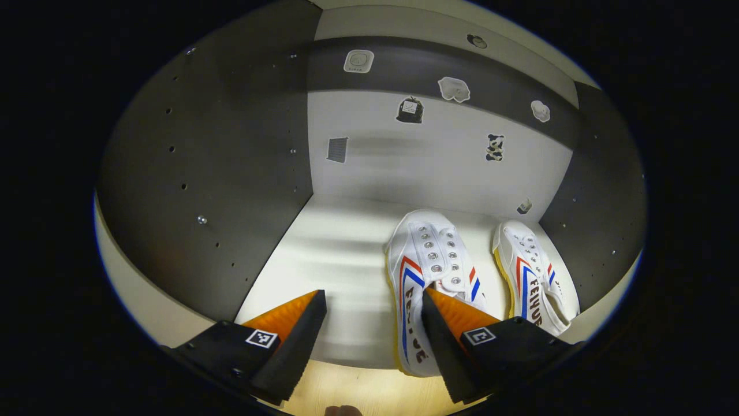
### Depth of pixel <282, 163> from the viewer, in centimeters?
21

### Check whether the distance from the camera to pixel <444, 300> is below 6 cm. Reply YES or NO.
NO.

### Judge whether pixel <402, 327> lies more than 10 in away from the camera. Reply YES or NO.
NO.

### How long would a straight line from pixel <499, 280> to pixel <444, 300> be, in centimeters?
14

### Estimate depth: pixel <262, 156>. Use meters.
0.17

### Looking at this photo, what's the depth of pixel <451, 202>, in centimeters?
31

